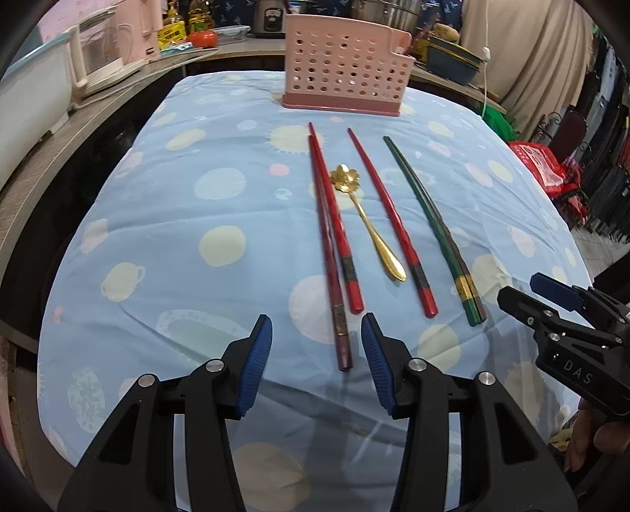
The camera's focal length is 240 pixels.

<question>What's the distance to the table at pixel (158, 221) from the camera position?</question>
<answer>17.4cm</answer>
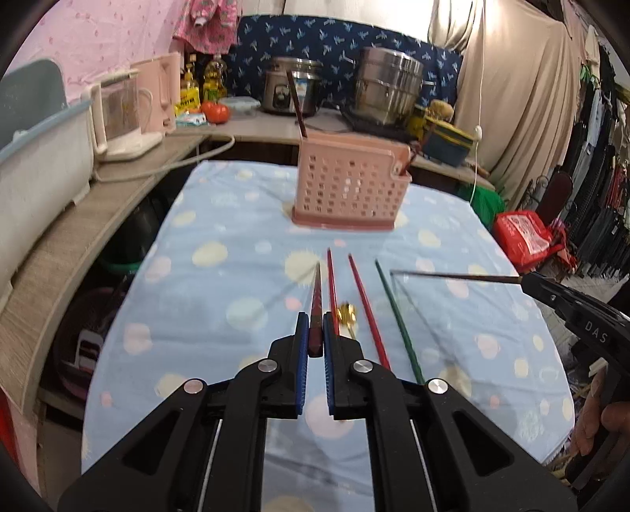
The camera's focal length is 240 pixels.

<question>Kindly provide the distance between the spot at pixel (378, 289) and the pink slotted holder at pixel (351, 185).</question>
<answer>16.0cm</answer>
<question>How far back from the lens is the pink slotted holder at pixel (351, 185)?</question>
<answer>35.9cm</answer>
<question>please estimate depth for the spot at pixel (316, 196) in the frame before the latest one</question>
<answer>20.3cm</answer>
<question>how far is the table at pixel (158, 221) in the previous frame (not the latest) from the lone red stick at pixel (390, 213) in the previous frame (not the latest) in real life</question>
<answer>20.0cm</answer>
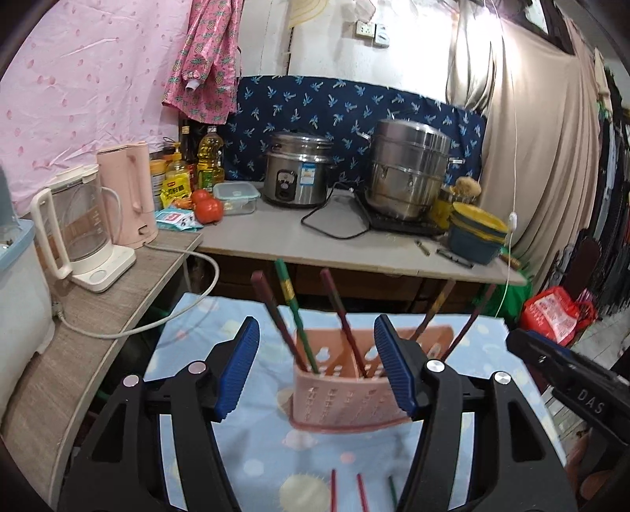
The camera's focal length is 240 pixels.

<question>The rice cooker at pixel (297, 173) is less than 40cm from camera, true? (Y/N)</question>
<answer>N</answer>
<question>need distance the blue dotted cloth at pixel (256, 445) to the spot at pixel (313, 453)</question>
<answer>7.2cm</answer>
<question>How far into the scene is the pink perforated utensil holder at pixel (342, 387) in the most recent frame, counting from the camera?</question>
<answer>19.7cm</answer>
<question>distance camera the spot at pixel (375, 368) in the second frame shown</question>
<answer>7.2cm</answer>
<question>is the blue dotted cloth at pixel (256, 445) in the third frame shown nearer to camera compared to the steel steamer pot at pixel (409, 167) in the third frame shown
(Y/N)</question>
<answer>Y</answer>
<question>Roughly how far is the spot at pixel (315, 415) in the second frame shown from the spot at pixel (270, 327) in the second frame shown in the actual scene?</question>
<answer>11.0cm</answer>
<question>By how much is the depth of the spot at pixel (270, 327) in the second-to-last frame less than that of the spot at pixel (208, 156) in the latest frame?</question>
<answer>52.4cm</answer>
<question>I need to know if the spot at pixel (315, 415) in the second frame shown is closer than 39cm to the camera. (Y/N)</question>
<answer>Y</answer>
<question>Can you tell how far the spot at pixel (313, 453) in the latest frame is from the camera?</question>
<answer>22.9cm</answer>
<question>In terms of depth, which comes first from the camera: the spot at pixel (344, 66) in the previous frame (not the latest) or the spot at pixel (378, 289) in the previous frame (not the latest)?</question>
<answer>The spot at pixel (378, 289) in the previous frame (not the latest)</answer>
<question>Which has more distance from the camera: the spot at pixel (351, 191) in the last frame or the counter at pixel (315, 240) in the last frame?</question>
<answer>The spot at pixel (351, 191) in the last frame</answer>
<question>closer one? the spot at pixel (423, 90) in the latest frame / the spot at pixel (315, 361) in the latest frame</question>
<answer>The spot at pixel (315, 361) in the latest frame</answer>
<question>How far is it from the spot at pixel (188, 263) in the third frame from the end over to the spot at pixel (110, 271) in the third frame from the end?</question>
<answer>7.6cm</answer>
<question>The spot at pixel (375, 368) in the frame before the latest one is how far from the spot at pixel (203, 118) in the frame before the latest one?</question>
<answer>86.9cm</answer>
